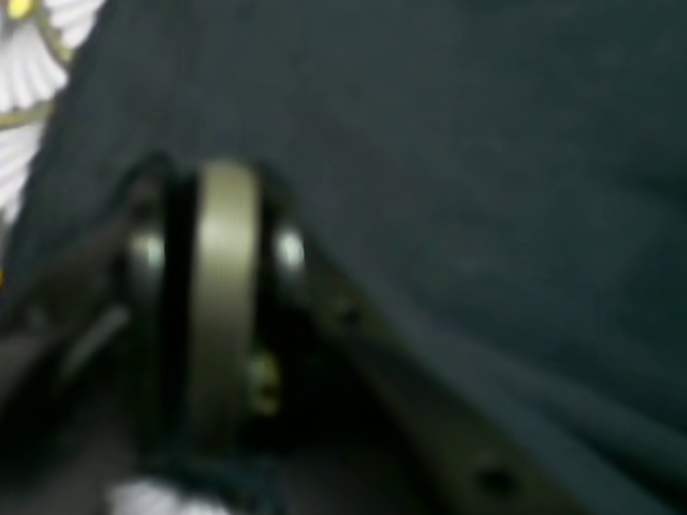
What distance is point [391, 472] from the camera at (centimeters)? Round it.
7 centimeters from the camera.
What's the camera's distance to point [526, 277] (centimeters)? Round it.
I'd say 19 centimeters.
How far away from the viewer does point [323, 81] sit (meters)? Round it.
Close to 0.17 meters.
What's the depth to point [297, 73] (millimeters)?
Approximately 169 millimeters.
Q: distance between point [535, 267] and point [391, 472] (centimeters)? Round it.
Straight line: 13 centimeters.
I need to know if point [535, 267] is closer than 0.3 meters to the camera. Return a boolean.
true
